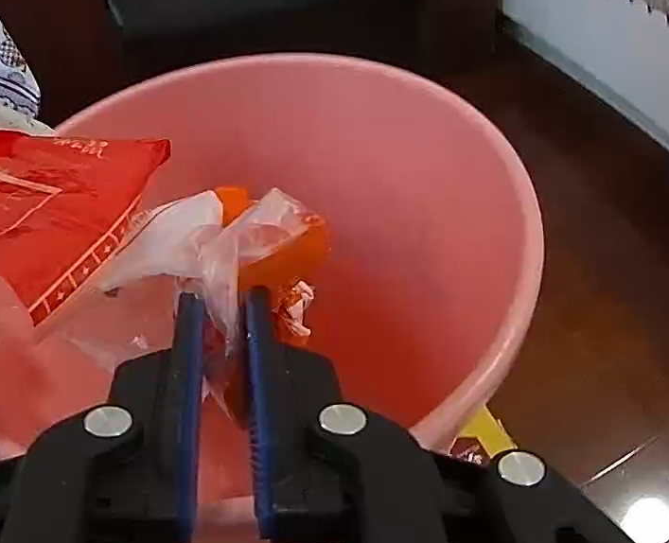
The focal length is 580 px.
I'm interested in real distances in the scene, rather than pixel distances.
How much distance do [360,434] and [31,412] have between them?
15.0 centimetres

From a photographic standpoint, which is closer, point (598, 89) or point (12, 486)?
point (12, 486)

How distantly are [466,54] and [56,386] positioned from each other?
1.066 m

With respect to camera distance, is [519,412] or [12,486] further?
[519,412]

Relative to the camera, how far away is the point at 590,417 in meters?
0.656

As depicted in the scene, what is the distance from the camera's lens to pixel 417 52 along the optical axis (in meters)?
1.046

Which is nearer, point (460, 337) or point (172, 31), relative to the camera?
point (460, 337)

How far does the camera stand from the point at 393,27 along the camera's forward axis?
3.220 feet

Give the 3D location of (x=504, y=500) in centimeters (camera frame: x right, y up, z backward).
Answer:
(2.3, -3.0, -7.0)

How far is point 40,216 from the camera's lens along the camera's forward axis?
0.125 m

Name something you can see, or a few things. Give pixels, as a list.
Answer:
- clear plastic wrapper [219, 240]

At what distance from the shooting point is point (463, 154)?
0.751ft

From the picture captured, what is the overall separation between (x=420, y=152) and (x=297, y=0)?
2.346 ft

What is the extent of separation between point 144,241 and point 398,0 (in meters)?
0.949

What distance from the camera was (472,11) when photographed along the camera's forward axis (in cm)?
102.4

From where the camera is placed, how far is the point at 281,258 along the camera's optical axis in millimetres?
132

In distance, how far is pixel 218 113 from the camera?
279 millimetres

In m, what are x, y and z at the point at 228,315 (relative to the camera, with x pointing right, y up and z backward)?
(-0.021, -0.009, -0.117)
